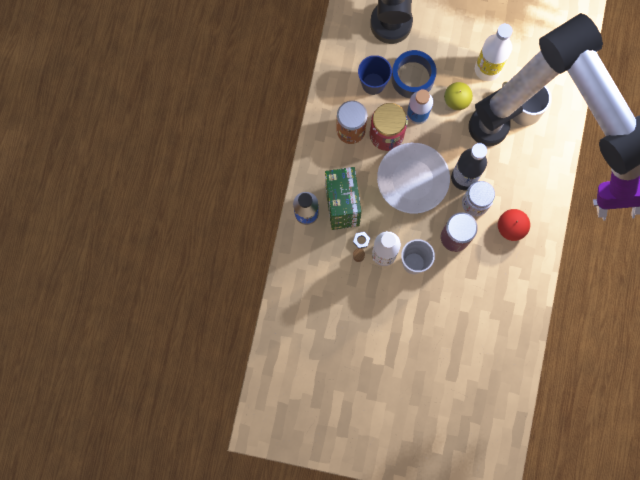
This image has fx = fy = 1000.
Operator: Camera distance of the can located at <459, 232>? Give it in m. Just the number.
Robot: 2.10
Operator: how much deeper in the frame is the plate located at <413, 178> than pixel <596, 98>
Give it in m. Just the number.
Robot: 0.64
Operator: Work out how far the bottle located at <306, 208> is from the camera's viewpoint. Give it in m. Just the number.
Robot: 2.12
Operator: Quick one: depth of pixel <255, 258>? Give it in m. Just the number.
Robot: 3.07
